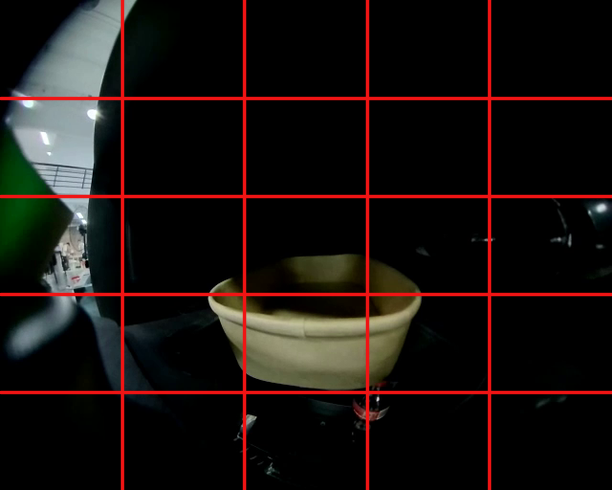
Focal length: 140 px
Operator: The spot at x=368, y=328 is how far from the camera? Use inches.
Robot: approx. 1.7 inches
